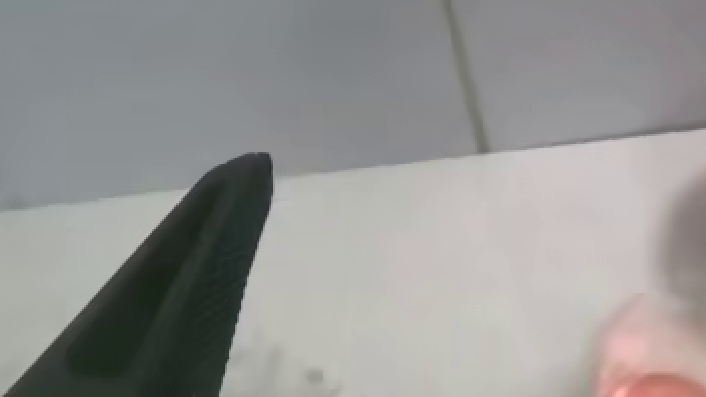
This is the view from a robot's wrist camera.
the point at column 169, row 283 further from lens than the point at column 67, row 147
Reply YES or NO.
NO
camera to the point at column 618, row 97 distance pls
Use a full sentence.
Measured from the camera, the point at column 618, row 97 is 16.3 in away.
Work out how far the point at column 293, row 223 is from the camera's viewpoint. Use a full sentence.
The point at column 293, row 223 has a depth from the camera of 19.2 in.
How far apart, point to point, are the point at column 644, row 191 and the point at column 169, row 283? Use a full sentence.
The vector from the point at column 644, row 191 to the point at column 169, row 283 has a length of 15.1 in.
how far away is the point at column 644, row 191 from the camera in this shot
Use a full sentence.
The range from the camera to the point at column 644, row 191 is 16.1 in.
